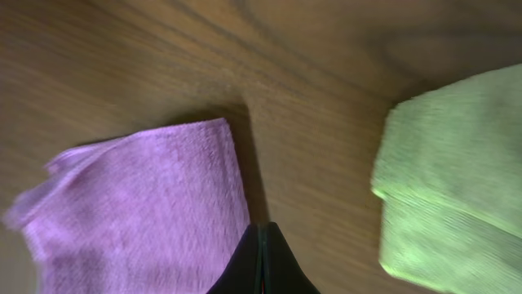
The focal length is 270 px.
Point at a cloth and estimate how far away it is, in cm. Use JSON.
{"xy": [131, 223], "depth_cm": 20.2}
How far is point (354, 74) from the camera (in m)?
0.197
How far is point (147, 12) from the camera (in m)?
0.200
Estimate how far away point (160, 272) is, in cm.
20.4
